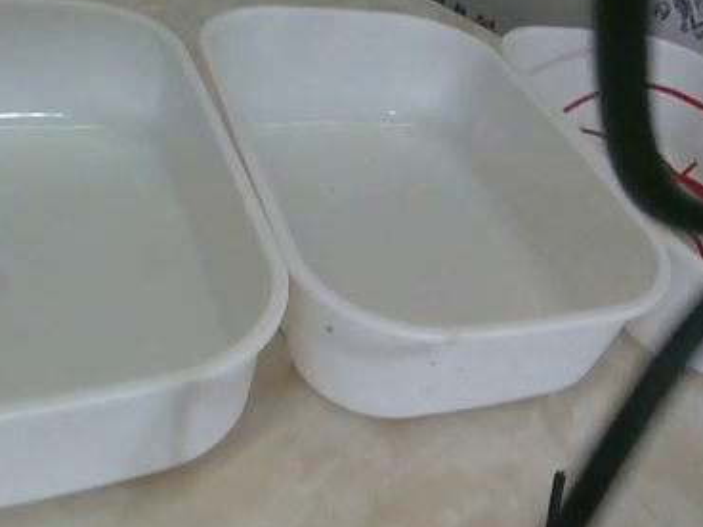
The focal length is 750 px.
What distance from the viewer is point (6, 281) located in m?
0.315

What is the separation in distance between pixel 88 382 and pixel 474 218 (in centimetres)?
21.8

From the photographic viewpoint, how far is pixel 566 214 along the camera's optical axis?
0.363 meters

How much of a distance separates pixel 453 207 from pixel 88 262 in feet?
0.623

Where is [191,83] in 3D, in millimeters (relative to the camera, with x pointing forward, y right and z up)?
(338, -68, 77)

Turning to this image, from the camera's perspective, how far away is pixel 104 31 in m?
0.378

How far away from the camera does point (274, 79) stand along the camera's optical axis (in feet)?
1.406

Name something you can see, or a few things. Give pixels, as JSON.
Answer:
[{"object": "red cable", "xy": [700, 191]}]

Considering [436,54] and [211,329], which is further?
[436,54]

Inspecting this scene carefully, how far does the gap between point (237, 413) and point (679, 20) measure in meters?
0.517

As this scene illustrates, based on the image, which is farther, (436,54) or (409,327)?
(436,54)

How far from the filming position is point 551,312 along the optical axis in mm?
361

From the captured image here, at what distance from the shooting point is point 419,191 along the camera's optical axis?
419 millimetres

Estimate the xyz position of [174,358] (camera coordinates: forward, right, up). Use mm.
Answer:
(299, -69, -38)

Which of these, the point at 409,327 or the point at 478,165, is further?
the point at 478,165

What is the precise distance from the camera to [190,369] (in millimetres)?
215

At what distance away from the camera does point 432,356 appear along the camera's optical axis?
256 mm

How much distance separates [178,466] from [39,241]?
0.131m
